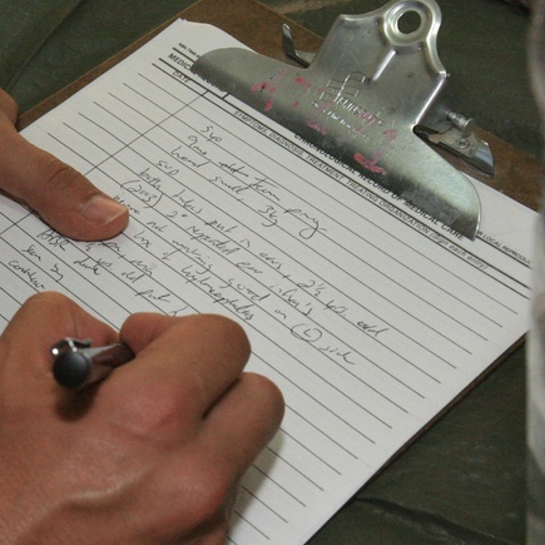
(1) Tell me: the black pen or the metal clipboard clip, which is nearer the camera?
Solution: The black pen.
(2) Of the spot at pixel 456,395 and the clipboard, which lies nearer to the camera?
Solution: The spot at pixel 456,395.
(3) Kindly provide the distance between the clipboard at pixel 204,10 and the spot at pixel 395,357. Roughly is fine.
Solution: 19cm.
